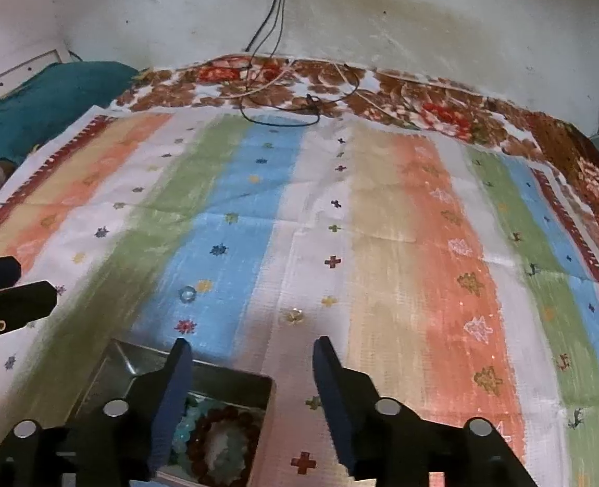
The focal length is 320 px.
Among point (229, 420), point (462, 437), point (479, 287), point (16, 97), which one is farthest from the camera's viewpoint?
point (16, 97)

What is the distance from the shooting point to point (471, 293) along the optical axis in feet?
1.205

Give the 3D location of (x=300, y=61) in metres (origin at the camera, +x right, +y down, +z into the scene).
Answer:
(0.019, -0.576, 0.902)

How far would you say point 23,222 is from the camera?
41.3 centimetres

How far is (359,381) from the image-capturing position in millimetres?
95

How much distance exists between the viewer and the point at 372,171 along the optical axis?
0.558 metres

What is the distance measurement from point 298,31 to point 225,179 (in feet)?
2.199

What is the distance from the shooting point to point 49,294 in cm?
11.8

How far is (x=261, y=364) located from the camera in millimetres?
287

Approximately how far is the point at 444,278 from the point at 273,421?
0.272m

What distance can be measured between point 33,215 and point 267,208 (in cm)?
42.7

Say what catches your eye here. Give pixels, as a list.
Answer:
- red-brown bead bracelet (230, 413)
- blue ring (187, 294)
- clear ring (294, 316)

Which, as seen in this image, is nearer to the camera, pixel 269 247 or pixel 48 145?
pixel 269 247

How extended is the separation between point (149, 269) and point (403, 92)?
81.4 cm

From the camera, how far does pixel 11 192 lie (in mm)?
485

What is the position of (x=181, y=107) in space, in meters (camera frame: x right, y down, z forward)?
(-0.306, -0.376, 0.771)

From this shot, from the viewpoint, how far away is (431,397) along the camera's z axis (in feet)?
0.872

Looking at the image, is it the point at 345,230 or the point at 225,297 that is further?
the point at 345,230
